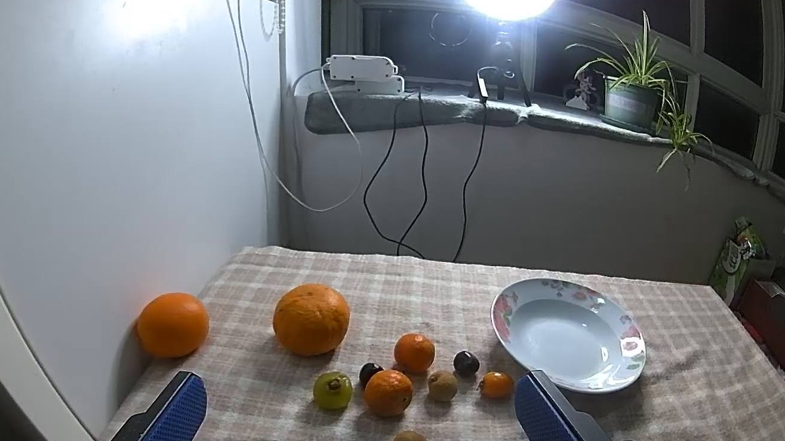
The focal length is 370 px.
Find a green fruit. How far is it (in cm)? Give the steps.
Position in the image: (333, 388)
Opposite edges: (313, 390), (352, 390)
Size in the image = 352 − 313 = 39 px
Physical size ≈ 3.2 cm
Distance = focal length × physical size / size in the image = 370 × 3.2 / 39 = 30.4 cm
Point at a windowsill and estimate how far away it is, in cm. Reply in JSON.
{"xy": [366, 111], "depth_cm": 65.6}
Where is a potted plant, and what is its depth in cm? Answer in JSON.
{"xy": [638, 87], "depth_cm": 56.6}
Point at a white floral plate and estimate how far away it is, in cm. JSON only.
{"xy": [565, 329], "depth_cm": 36.2}
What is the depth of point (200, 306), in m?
0.346
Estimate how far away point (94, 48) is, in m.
0.204
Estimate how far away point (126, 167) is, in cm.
28.7
